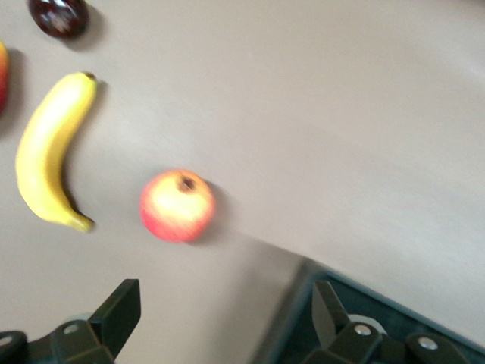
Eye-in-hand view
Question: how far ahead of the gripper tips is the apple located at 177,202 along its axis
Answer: 13 cm

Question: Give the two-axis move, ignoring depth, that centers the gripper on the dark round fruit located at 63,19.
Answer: 20 cm to the left; 24 cm up

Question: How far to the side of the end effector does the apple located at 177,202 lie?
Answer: 6 cm to the left

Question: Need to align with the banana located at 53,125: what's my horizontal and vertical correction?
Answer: 22 cm to the left; 12 cm up

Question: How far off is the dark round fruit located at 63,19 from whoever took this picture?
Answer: 34 cm

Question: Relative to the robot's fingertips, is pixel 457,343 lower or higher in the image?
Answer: lower

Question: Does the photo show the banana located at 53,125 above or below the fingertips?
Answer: above

